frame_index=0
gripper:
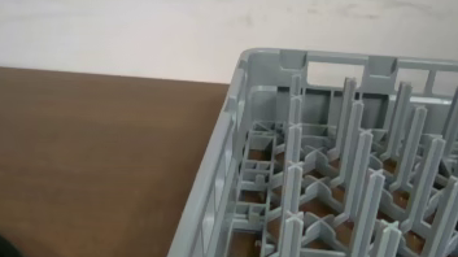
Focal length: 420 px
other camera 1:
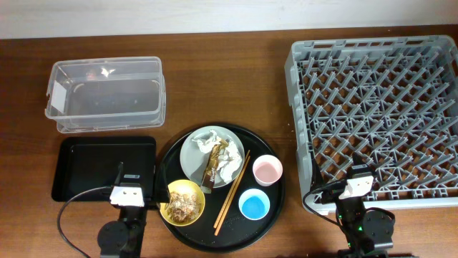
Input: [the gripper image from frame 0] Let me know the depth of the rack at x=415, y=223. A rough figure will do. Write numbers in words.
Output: thirty-five centimetres
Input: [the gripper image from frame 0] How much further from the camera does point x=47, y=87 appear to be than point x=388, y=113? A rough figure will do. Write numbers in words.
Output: sixteen centimetres
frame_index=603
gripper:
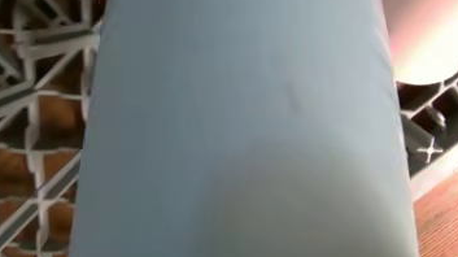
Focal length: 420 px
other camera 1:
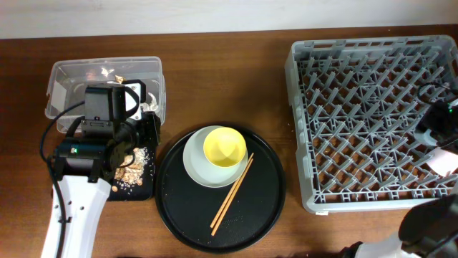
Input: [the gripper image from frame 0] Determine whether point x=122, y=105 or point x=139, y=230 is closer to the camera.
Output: point x=139, y=230
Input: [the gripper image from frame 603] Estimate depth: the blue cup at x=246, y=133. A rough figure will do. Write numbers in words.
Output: six centimetres
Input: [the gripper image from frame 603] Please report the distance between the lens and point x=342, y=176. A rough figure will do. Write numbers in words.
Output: seven centimetres
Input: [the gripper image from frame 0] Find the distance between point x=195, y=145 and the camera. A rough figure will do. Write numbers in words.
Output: forty-nine centimetres
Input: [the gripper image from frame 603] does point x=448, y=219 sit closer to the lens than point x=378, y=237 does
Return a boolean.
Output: false
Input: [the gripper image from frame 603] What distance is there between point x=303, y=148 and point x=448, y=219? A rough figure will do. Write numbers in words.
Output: thirty centimetres
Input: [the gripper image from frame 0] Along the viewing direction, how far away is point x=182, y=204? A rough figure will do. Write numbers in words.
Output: thirty-nine centimetres
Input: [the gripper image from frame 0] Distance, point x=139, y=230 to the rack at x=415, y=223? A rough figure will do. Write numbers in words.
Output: twenty-three centimetres
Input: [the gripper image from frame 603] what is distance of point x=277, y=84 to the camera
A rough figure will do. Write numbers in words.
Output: seven centimetres
